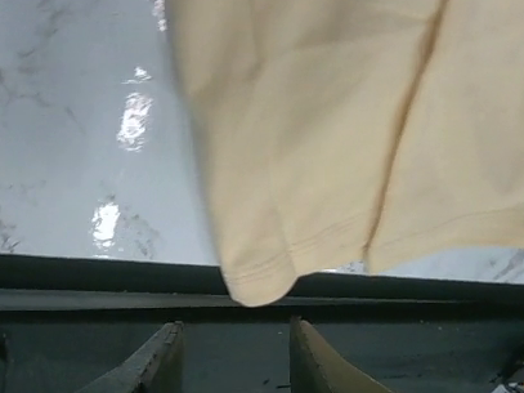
Operator: fingertips to the pale yellow-cream cloth t-shirt at (393, 111), forward component along the approach axis only?
Robot: Approximately 0.094 metres.
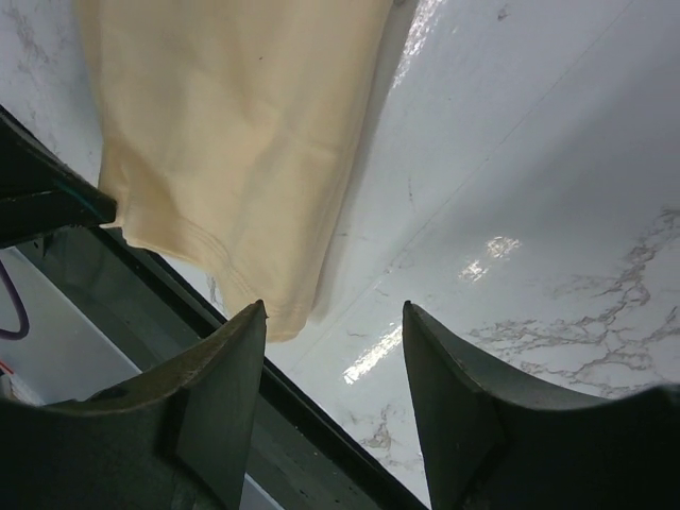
Operator: fingertips to the pale yellow-cream cloth t-shirt at (232, 100), forward component along the approach axis only?
Robot: Approximately 0.096 metres.
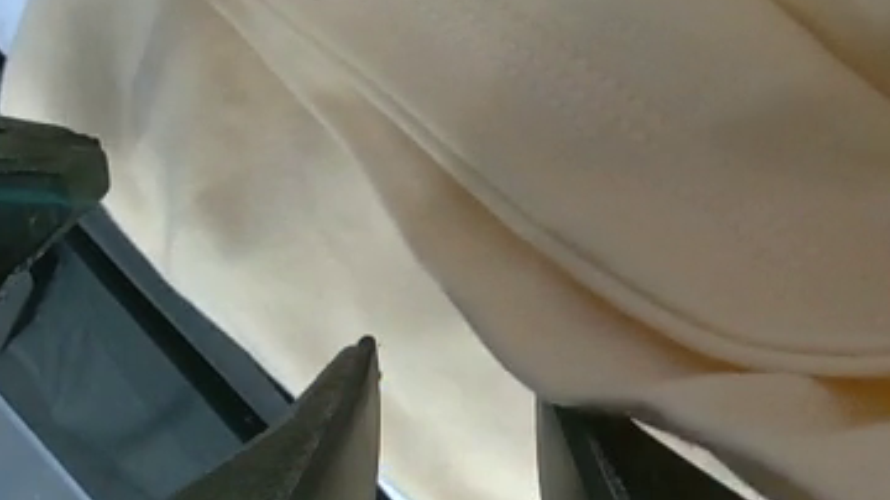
Operator: fingertips to the pale yellow-cream cloth t-shirt at (728, 40), forward component along the approach axis only?
Robot: Approximately 0.019 metres.
